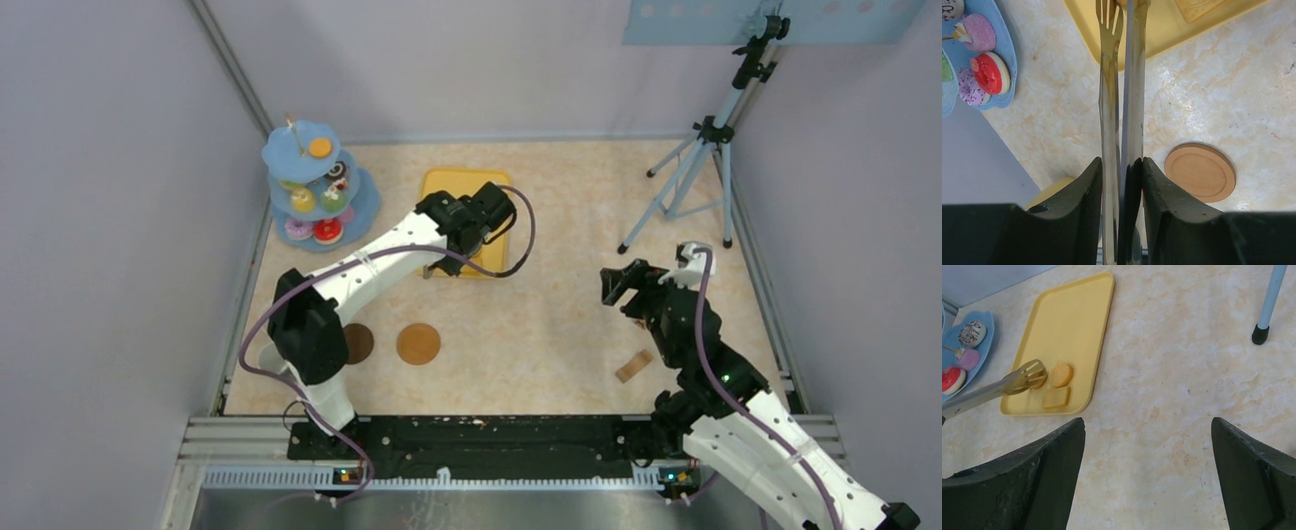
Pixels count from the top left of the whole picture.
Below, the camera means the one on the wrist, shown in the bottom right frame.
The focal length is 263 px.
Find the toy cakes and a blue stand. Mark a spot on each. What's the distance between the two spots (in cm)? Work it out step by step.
Toy cakes: at (948, 379), depth: about 59.4 cm
Blue stand: at (989, 337), depth: about 63.2 cm
Gap in the image plane: about 12.5 cm
Depth gap = 63.2 - 59.4 = 3.8 cm
Distance = sqrt(gap in the image plane^2 + depth gap^2) = sqrt(12.5^2 + 3.8^2) = 13.1 cm
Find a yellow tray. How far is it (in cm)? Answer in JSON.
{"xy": [1067, 319], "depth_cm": 54.9}
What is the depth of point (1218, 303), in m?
0.408
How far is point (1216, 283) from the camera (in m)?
0.424
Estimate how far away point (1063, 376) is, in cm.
46.8
